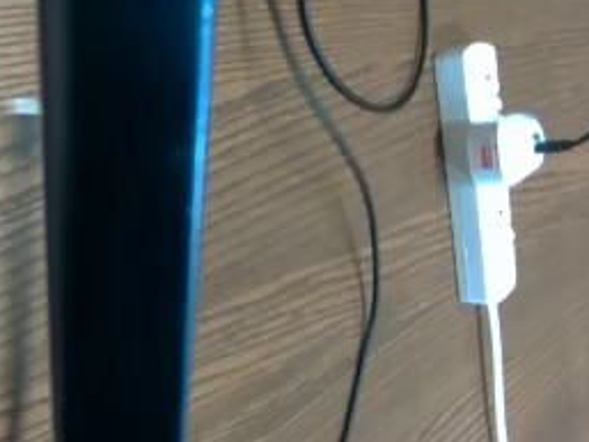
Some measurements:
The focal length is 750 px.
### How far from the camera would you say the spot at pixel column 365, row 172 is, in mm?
Around 545 millimetres.

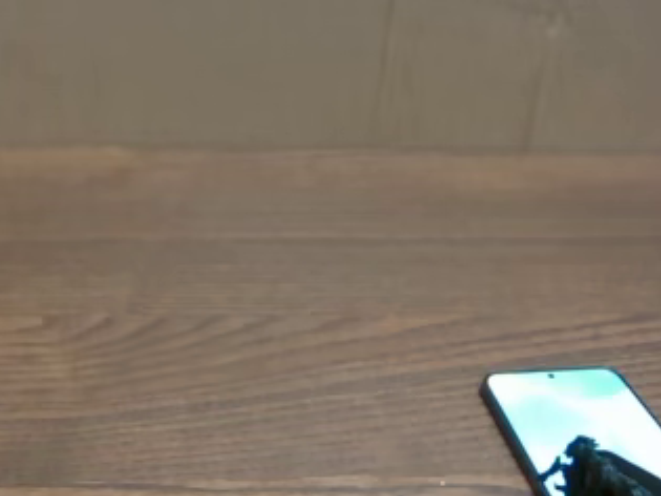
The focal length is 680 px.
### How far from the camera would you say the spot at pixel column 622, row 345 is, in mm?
Around 419 millimetres.

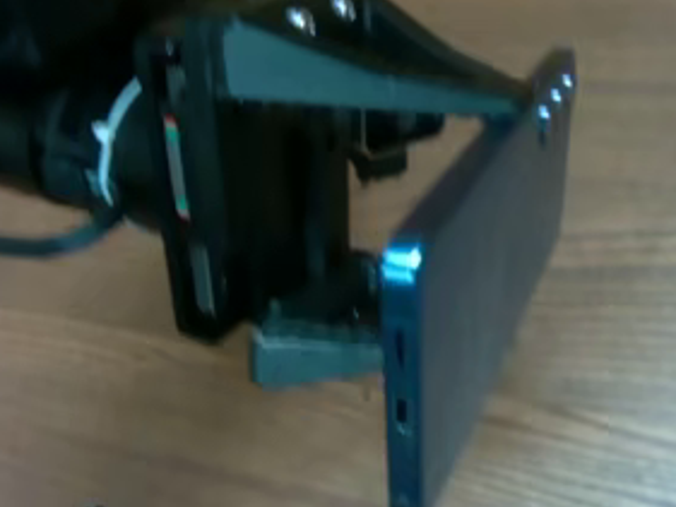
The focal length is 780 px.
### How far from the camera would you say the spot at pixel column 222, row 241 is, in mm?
Around 234 millimetres.

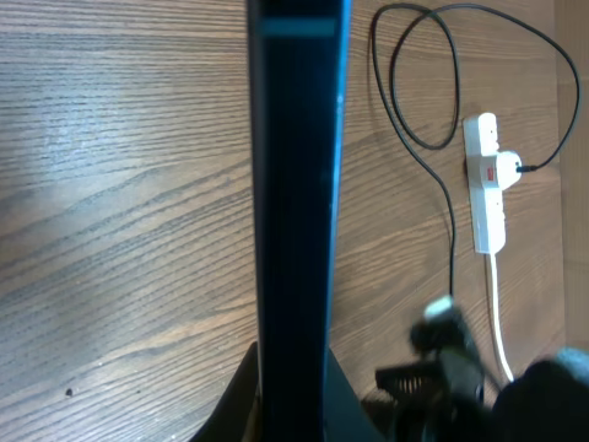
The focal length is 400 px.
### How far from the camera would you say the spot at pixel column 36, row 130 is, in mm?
Around 243 millimetres.

